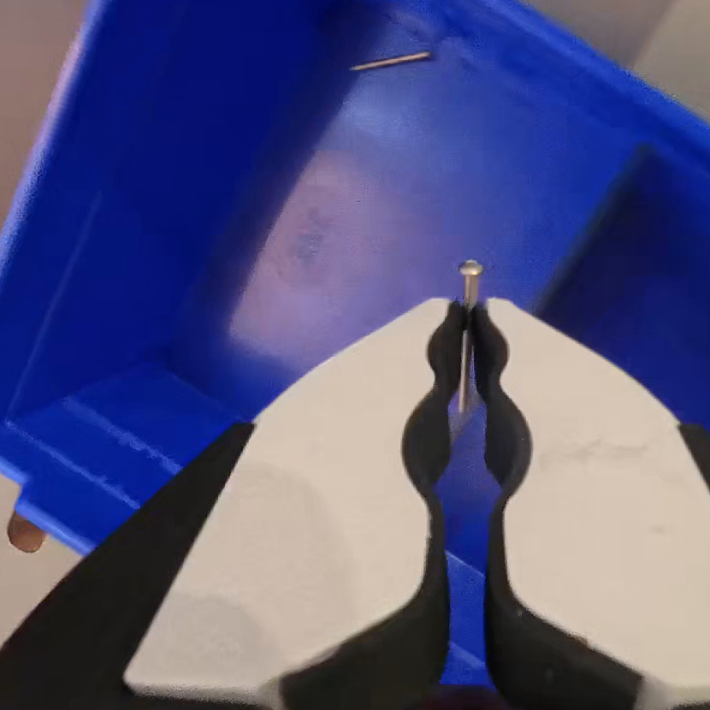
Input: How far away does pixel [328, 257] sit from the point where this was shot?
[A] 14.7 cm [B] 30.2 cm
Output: B
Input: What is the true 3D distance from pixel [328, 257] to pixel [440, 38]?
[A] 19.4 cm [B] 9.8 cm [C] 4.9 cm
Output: B
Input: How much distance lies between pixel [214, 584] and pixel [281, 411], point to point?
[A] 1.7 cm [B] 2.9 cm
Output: B
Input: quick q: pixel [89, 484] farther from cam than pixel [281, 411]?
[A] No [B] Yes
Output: B
